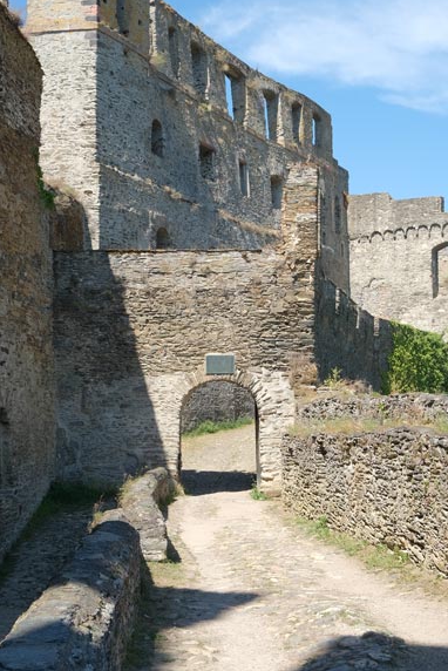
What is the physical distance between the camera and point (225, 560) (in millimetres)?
11032

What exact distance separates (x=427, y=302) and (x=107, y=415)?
24.4 meters

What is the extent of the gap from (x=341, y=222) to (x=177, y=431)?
2458 cm

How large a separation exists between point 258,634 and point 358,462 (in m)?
4.60

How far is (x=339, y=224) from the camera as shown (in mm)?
40022

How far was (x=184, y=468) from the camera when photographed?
22256 mm

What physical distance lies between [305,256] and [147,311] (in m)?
3.59

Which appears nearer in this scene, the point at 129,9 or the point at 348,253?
the point at 129,9

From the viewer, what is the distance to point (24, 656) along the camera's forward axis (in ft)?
13.7

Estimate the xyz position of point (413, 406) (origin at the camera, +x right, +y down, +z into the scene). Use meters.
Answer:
(2.63, 0.98, 11.56)

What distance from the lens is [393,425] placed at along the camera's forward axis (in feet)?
37.1

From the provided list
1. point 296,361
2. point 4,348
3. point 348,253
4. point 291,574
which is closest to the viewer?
point 291,574

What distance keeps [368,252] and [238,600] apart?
3317 cm

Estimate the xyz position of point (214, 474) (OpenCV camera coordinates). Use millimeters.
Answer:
(-252, 3510, 21131)

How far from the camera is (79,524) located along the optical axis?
15083 millimetres

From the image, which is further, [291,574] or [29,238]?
[29,238]

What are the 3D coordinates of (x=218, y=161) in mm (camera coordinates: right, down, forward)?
(-180, -6420, 31745)

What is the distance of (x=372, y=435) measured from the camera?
11242mm

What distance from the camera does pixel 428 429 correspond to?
9.62 meters

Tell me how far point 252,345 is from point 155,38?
588 inches

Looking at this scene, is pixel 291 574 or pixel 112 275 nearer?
pixel 291 574

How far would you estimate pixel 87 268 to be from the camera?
60.7 feet

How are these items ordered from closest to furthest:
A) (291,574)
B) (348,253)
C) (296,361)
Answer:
(291,574) < (296,361) < (348,253)
